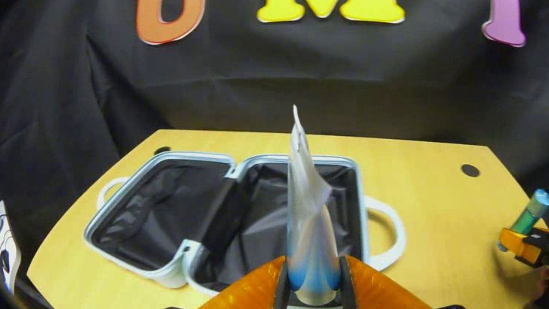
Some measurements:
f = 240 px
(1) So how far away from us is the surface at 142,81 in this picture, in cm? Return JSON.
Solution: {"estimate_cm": 66.1}
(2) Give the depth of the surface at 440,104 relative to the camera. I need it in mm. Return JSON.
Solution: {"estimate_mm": 473}
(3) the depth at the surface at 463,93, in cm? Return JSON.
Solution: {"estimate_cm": 43.3}
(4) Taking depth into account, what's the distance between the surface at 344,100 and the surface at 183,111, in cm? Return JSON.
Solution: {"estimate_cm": 48.6}
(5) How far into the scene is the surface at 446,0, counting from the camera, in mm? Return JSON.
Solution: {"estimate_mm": 317}
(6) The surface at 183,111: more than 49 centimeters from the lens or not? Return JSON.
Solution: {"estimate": true}
